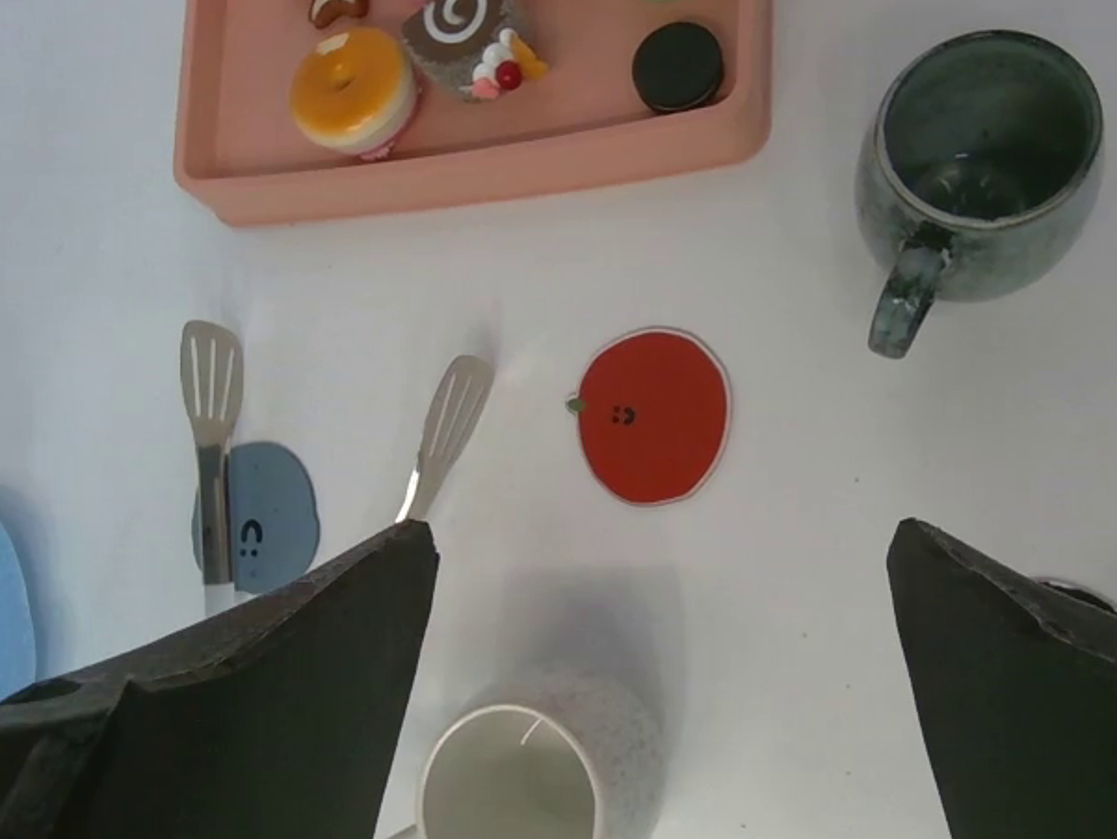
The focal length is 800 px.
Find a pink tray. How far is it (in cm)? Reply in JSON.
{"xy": [567, 136], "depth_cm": 39.3}
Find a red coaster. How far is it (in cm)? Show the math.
Pixel: (655, 384)
Opposite edges: (654, 328), (654, 505)
Size in the image = 505 − 328 = 177 px
Physical size ≈ 8.9 cm
Distance from the camera = focal length × physical size ÷ size in the image = 800 × 8.9 ÷ 177 = 40.2 cm
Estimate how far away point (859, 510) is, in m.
0.371
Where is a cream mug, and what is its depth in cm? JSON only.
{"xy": [539, 787], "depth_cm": 37.6}
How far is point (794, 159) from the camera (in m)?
0.404
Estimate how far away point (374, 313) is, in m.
0.451
